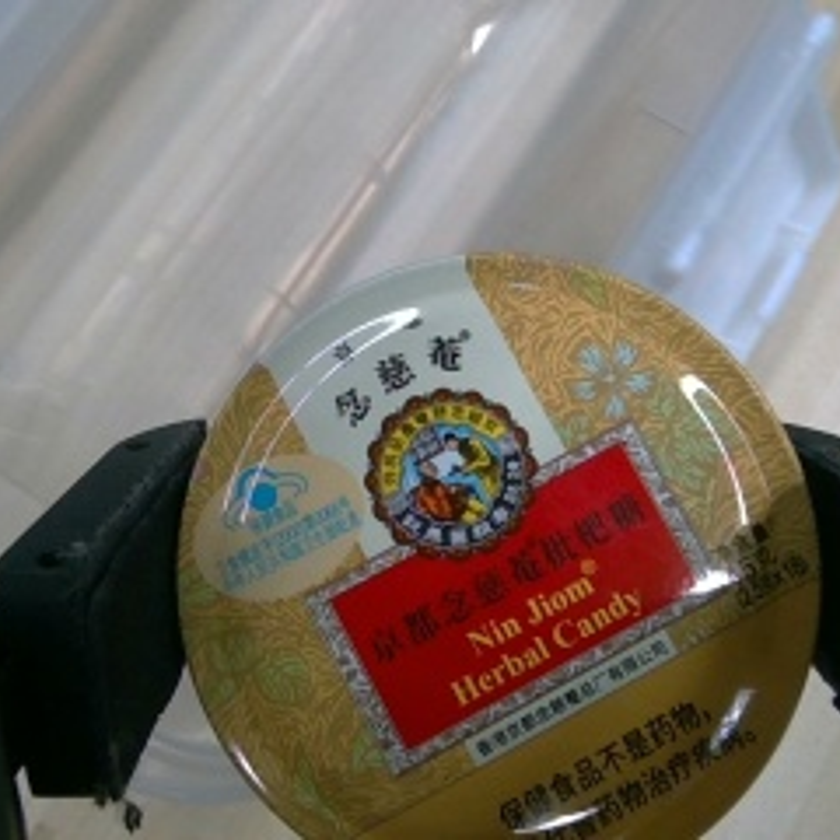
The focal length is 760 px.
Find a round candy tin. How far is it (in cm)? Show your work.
Pixel: (502, 551)
Endpoints: (183, 545), (813, 545)
Size in the image = 813 - 183 = 630 px
Actual size ~ 6.5 cm
Depth = focal length * actual size / size in the image = 760 * 6.5 / 630 = 7.8 cm
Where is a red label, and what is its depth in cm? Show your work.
Pixel: (470, 624)
Endpoints: (372, 674), (664, 514)
Size in the image = sqrt((664 - 372)**2 + (674 - 514)**2) = 333 px
Actual size ~ 3.4 cm
Depth = focal length * actual size / size in the image = 760 * 3.4 / 333 = 7.8 cm
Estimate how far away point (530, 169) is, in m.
0.25
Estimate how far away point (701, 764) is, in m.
0.08
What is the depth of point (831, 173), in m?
0.19
